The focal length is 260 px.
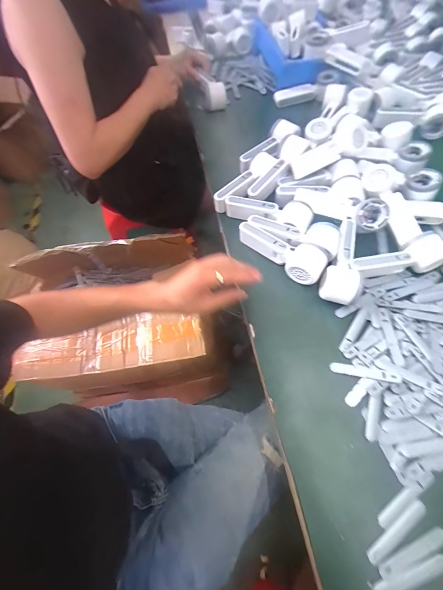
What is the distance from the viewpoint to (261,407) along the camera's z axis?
531mm

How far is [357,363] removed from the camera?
0.404 meters

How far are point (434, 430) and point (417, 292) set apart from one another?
0.706 feet

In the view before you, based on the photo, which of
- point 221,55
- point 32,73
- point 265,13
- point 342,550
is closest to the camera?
point 342,550

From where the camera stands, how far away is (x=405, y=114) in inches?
24.41

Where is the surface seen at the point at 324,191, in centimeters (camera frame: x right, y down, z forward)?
(20.7, -20.7, 51.8)

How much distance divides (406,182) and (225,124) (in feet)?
1.603

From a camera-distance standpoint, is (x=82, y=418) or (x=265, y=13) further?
(x=265, y=13)

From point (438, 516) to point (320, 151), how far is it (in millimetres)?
604

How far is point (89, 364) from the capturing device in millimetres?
663

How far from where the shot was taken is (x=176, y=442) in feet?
1.515

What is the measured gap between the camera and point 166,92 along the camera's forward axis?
1.946 ft

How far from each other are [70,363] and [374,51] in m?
1.229

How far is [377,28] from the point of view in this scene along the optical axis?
802 millimetres

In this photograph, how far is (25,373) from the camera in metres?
0.655

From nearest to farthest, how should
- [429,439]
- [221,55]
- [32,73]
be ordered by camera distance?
[429,439], [32,73], [221,55]

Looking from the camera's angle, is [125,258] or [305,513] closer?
[305,513]

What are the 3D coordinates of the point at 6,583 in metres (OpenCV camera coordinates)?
(-0.369, 0.496, 0.445)

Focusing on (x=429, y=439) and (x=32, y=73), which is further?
(x=32, y=73)

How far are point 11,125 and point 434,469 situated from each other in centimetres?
176.1

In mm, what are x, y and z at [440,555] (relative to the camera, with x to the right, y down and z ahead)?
(260, 311, 308)

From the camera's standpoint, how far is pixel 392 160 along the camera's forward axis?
0.564m

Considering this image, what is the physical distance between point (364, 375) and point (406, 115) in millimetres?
635
